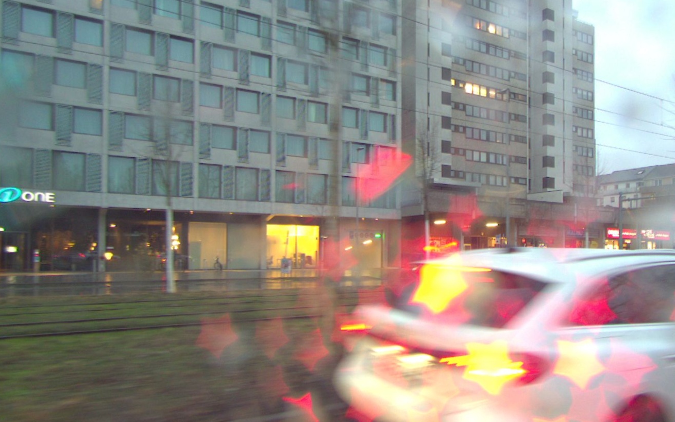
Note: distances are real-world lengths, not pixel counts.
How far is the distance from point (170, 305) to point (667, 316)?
9665 millimetres

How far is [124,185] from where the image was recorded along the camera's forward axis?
3510 centimetres

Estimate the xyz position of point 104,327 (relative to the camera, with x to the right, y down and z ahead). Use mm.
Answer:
(-3547, 1725, 7873)

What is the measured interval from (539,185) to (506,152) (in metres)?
6.44

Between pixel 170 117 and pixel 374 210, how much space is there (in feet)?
93.9

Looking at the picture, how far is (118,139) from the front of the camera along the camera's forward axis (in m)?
34.9

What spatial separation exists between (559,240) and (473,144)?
16.6m

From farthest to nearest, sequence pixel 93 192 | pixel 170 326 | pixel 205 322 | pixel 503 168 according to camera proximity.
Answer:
1. pixel 503 168
2. pixel 93 192
3. pixel 205 322
4. pixel 170 326

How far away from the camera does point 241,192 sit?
1519 inches

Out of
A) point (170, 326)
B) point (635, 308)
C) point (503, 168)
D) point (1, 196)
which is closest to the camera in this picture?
point (635, 308)

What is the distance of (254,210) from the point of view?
134 ft

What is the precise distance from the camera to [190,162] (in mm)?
36703

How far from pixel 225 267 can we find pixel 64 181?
37.8 ft

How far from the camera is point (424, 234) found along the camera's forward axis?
2033cm

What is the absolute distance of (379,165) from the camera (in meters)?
44.1

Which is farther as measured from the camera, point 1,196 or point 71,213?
point 71,213

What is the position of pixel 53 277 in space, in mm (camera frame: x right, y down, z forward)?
(-18635, 4229, 34287)

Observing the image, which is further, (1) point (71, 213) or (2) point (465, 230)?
(2) point (465, 230)

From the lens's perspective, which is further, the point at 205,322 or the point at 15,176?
the point at 15,176

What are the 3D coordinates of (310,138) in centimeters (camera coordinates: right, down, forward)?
(-210, -557, 4121)

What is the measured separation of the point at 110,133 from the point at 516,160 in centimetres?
5188

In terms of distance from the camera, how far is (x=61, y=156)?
3342cm

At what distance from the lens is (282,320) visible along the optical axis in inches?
340
